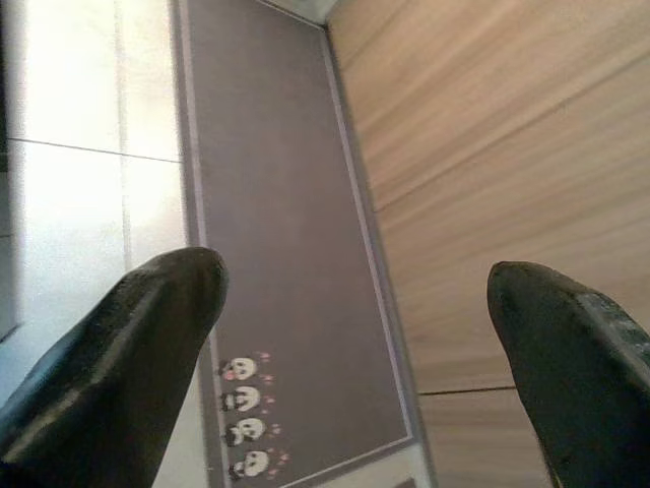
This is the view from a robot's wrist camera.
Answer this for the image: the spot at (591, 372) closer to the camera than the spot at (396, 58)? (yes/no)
Yes
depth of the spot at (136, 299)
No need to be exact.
Roughly 3 inches
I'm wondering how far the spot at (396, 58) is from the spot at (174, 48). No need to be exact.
Roughly 19 inches
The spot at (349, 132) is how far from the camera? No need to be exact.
Roughly 38 inches
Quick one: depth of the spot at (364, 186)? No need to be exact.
Roughly 37 inches
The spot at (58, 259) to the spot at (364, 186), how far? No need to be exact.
Roughly 24 inches
